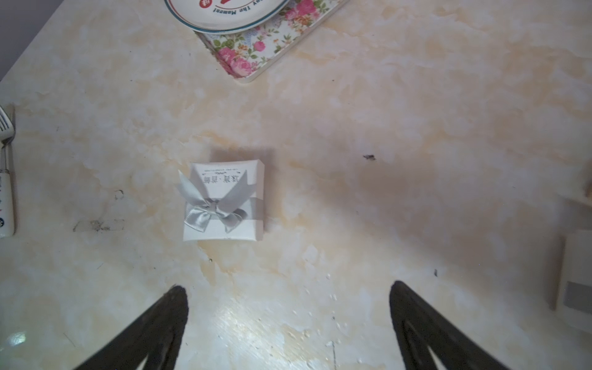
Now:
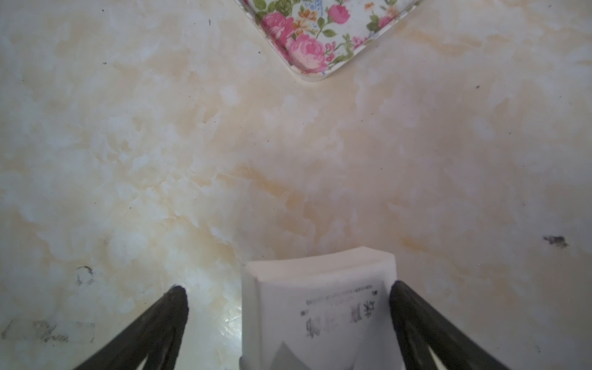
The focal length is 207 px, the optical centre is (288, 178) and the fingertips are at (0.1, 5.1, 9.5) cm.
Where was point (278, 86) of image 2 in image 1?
[226, 86]
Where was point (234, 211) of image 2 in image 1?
[201, 155]
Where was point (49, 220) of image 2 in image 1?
[99, 167]
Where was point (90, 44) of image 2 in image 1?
[123, 70]
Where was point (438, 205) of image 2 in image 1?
[309, 143]
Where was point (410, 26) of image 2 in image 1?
[298, 50]
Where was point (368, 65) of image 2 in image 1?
[275, 72]
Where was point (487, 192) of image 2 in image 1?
[335, 135]
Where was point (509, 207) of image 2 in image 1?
[346, 142]
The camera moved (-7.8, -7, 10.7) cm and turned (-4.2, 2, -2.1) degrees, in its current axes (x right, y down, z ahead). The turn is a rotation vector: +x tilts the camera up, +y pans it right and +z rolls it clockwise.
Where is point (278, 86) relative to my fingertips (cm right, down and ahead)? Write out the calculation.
Match in image 1: (226, 86)
Lens distortion: small
With the camera's turn undone = (226, 86) rotated by (4.2, -2, 2.1) degrees = (219, 64)
Shift in x = 219 − 278 = -59 px
Pixels from centre = 219 − 288 = -69 px
Depth = (focal length × move right − pixels from centre × move ahead) ÷ shift = (207 × (-7.8) − (-69) × 10.7) ÷ (-59) = (-1614.6 − (-738.3)) ÷ (-59) = -876.3 ÷ (-59) = 14.9 cm
Right of the camera ≈ -0.7 cm
Down from the camera ≈ -6.1 cm
From the fingertips = (right, down, depth) − fingertips = (-0.7, -6.1, 14.9) − (0.1, 5.1, 9.5) = (-0.8, -11.2, 5.4) cm
Between the fingers? no
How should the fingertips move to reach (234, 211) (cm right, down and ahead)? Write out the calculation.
Match in image 1: (201, 155)
Lens distortion: small, but non-square pixels can throw off triangulation
Depth ≈ 14.2 cm
Right of the camera ≈ -3.7 cm
Down from the camera ≈ 2.1 cm
From the fingertips = (right, down, depth) − fingertips = (-3.7, 2.1, 14.2) − (0.1, 5.1, 9.5) = (-3.8, -3.0, 4.7) cm
Between the fingers? no
